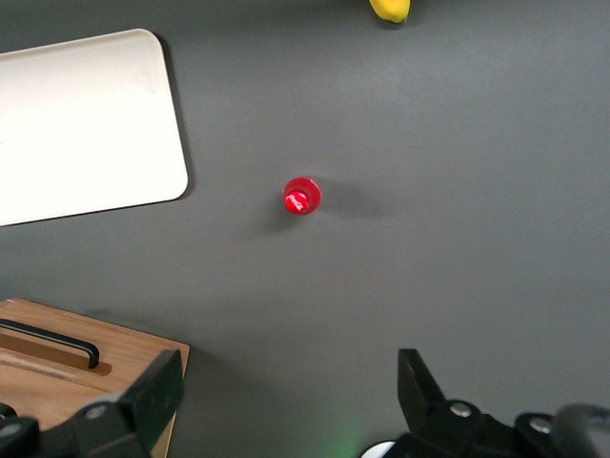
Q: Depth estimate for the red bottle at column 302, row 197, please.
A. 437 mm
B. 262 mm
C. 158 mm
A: A
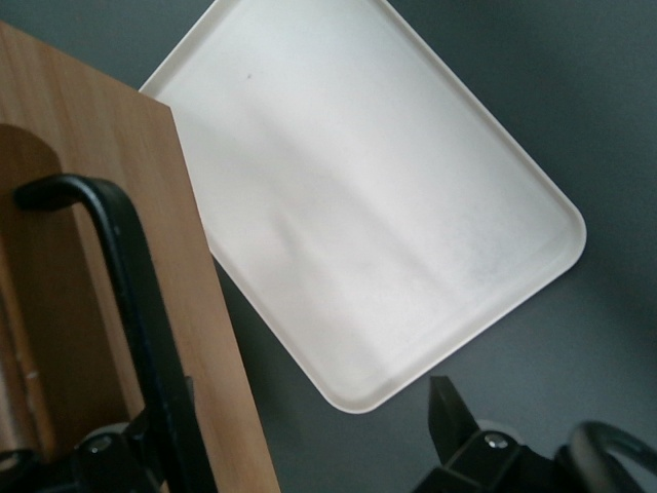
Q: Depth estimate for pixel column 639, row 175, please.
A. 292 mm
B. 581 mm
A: A
